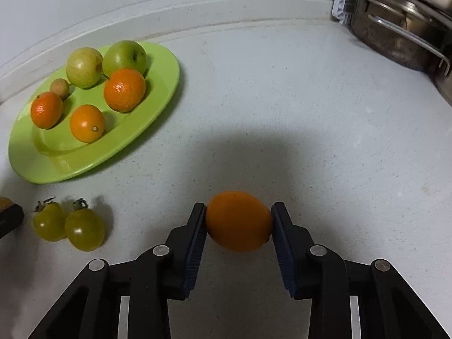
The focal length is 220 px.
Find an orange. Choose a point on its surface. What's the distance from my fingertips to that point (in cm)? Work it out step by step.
Where the fingertips would meet: at (240, 210), depth: about 12.9 cm
Orange: at (238, 222), depth: about 10.1 cm
Ahead = object depth - fingertip depth = 10.1 - 12.9 = -2.8 cm
Right of the fingertips: about -0.1 cm
Down from the fingertips: about -0.2 cm
Straight-line distance = sqrt(ahead^2 + right^2 + down^2) = sqrt((-2.8)^2 + (-0.1)^2 + (-0.2)^2) = 2.8 cm
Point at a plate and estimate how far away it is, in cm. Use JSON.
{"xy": [50, 155], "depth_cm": 15.1}
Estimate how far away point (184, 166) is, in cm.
16.2
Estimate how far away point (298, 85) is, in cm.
22.9
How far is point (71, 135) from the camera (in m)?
0.173
